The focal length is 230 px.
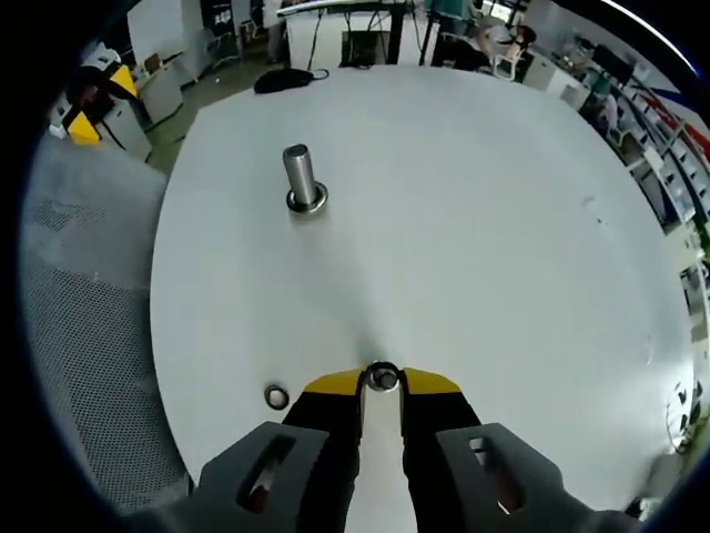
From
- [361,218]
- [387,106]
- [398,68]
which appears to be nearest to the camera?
[361,218]

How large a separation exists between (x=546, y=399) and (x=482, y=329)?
98 millimetres

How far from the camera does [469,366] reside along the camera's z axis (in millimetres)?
153

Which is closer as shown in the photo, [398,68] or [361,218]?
[361,218]

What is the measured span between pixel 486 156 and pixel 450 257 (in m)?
0.17

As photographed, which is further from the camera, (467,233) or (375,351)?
(467,233)

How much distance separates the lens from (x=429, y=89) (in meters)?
0.33

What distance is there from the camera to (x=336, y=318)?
16.3cm

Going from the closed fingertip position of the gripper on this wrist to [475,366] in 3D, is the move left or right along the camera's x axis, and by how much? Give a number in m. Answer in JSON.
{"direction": "right", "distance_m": 0.065}

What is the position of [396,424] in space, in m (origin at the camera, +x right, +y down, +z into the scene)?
(0.016, 0.108, 0.134)

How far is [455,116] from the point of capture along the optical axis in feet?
0.94

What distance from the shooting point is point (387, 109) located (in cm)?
27.8

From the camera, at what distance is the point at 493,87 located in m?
0.39

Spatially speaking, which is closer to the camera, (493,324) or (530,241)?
(493,324)

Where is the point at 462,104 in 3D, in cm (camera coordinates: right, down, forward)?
(15.1, -27.4, 31.0)

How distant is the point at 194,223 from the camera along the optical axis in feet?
0.62

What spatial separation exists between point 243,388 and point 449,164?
288mm

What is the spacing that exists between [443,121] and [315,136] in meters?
0.18

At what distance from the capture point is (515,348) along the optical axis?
0.16 m

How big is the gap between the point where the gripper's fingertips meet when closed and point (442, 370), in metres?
0.05

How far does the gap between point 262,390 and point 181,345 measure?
0.283 feet

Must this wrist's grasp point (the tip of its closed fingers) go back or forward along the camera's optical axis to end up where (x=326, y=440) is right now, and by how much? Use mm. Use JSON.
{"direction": "back", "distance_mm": 74}

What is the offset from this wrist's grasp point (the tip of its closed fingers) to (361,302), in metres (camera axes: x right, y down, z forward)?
(-0.020, -0.030, 0.041)

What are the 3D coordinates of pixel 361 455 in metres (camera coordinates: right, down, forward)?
(-0.008, 0.129, 0.123)

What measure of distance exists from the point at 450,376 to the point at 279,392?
12.2 cm

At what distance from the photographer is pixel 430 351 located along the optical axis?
0.16m

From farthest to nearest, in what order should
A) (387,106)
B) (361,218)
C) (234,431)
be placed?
(387,106), (361,218), (234,431)
